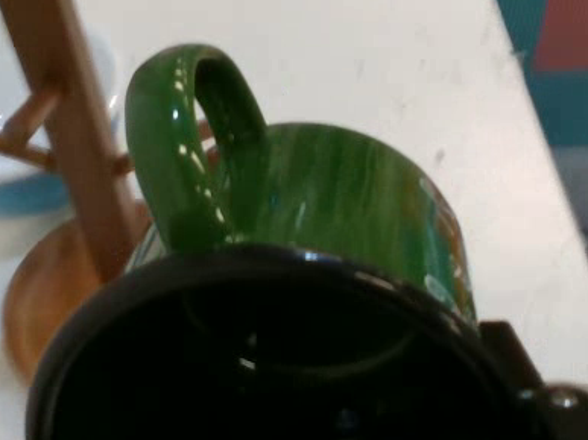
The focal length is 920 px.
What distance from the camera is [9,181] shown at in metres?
0.518

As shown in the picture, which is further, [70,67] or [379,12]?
[379,12]

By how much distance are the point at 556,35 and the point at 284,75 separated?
24.41 inches

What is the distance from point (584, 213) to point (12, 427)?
95.9 cm

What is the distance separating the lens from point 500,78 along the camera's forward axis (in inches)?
25.01

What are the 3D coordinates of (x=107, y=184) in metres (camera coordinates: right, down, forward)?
(-0.085, -0.016, 0.420)

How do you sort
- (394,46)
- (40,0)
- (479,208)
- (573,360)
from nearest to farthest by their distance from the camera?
(40,0), (573,360), (479,208), (394,46)

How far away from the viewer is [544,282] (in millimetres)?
530

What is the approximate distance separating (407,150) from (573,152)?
0.807 metres

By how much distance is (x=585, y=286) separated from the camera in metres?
0.526

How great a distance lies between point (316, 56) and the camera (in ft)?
2.171

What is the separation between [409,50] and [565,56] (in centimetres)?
59.8

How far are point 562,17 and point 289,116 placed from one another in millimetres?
632

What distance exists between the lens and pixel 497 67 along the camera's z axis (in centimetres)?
64.3

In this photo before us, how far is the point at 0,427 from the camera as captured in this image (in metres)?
0.495

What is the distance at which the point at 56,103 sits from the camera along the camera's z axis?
0.369 metres

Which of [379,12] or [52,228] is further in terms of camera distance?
[379,12]

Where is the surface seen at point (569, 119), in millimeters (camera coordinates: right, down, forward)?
(386, -142, 1289)

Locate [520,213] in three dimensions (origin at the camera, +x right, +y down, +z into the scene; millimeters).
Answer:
(139, -4, 562)

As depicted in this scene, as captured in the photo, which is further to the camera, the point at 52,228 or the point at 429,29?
the point at 429,29

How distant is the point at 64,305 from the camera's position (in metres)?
0.523

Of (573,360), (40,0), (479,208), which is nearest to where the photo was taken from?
(40,0)

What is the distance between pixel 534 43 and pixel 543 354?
74.6 centimetres
